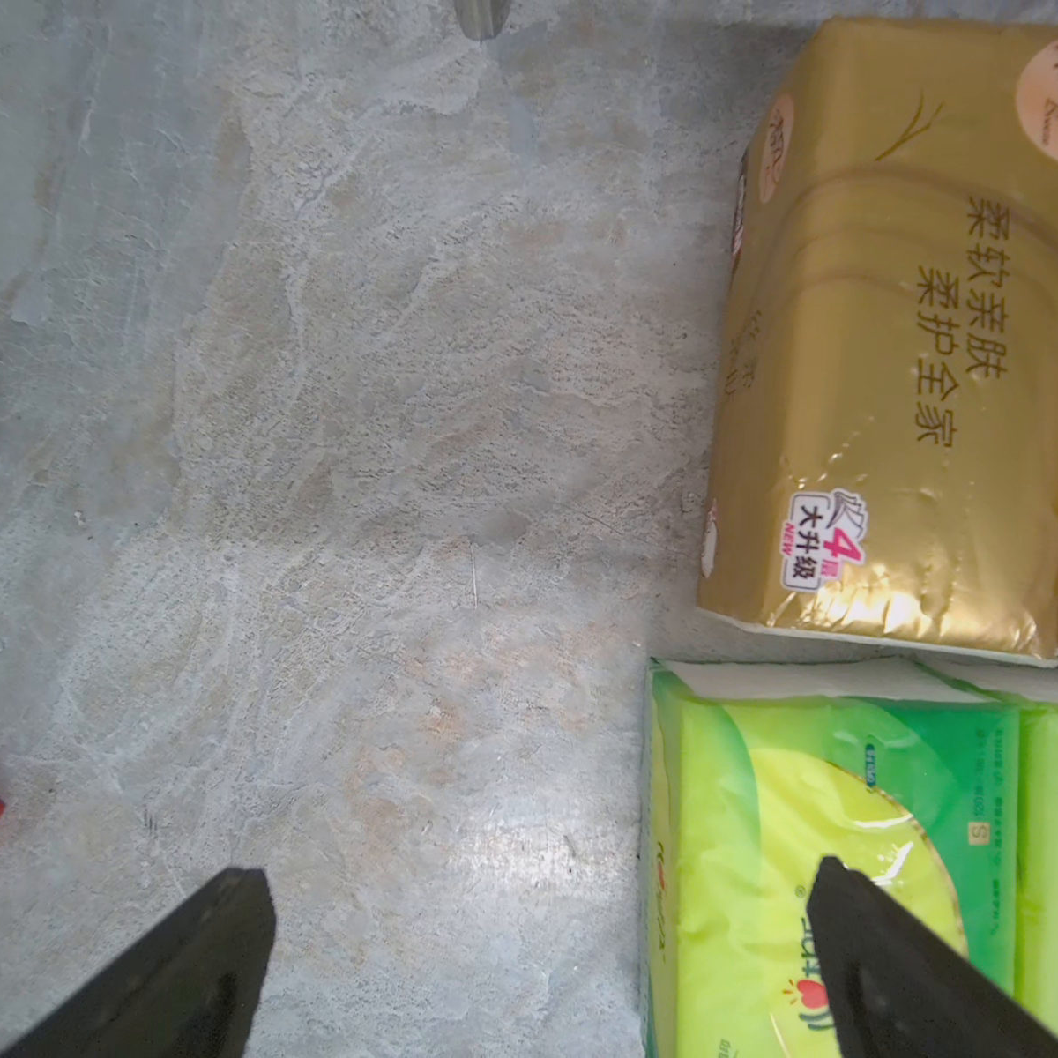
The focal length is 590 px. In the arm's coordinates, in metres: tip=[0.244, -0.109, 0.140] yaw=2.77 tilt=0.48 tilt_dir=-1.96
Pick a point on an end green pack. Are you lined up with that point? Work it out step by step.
End green pack: pixel (746, 825)
Where the gripper would land: (544, 693)
Offset right in the picture ≈ 0.054 m
Offset up in the picture ≈ -0.018 m
Picture right, in the arm's axes = (cos(yaw), sin(yaw)) = (cos(2.77), sin(2.77)) = (-0.932, 0.363)
Picture up, in the arm's axes = (-sin(yaw), cos(yaw)) = (-0.363, -0.932)
Move = offset right × picture right + offset up × picture up = 0.054 × (-0.932, 0.363) + (-0.018) × (-0.363, -0.932) = (-0.044, 0.036) m
Goal = tip + move = (0.244, -0.109) + (-0.044, 0.036) = (0.200, -0.073) m
Length of the move = √((-0.044)² + 0.036²) = 0.057 m
Lined up (within 0.02 m)? 0.057 ≥ 0.02, so no
